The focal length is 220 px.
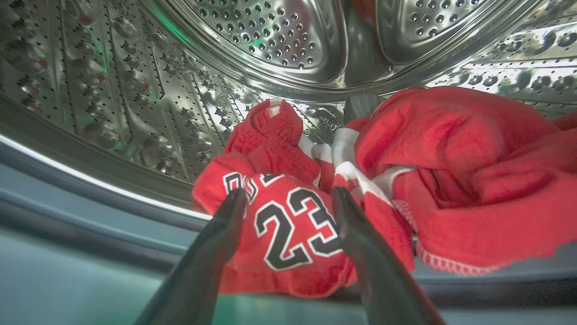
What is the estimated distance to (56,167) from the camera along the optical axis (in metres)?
0.11

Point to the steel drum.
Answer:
[270,35]

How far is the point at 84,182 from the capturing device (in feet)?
0.39

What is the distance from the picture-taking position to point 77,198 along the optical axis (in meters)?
0.11

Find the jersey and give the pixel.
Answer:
(288,234)

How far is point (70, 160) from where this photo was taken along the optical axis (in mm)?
118
